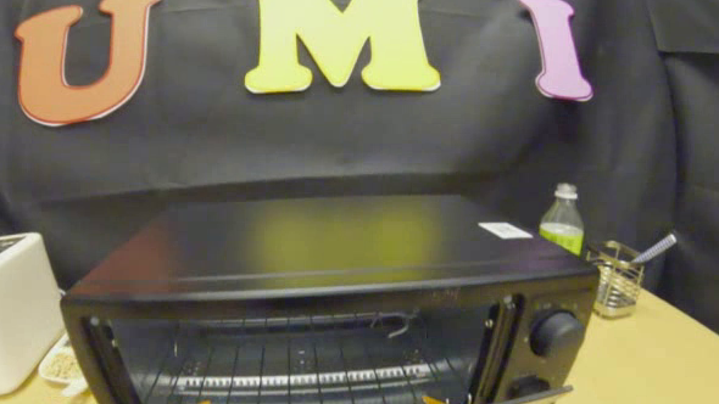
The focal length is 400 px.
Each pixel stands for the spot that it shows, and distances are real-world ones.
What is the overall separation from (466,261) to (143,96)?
583mm

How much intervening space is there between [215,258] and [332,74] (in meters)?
0.495

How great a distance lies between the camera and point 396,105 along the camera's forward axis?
0.644 meters

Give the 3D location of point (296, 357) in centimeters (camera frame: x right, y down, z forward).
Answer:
(-5.7, 16.5, 34.1)

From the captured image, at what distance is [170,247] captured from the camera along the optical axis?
0.234 m

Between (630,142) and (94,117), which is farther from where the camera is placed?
(630,142)

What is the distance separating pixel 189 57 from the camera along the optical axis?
1.893 ft

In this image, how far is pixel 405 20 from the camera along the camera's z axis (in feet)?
2.144

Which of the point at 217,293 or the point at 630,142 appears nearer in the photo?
the point at 217,293

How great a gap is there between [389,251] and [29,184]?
0.657 metres

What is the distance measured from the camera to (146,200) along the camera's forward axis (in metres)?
0.574

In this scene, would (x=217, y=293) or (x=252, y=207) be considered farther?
(x=252, y=207)

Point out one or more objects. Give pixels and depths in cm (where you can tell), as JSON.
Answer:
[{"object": "toaster oven", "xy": [329, 325], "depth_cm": 40.4}, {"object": "clear bottle", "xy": [563, 219]}, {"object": "small white sticker", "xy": [506, 230], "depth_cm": 28.2}, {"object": "glass", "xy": [614, 278]}, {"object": "wire rack", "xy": [293, 379]}]

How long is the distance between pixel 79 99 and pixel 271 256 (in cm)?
57.5

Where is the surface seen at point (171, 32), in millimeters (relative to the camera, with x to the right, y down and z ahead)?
(-301, -348, 568)

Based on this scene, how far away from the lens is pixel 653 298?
50.7 centimetres

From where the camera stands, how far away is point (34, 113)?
51.4cm

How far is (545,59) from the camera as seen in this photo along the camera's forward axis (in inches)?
26.74
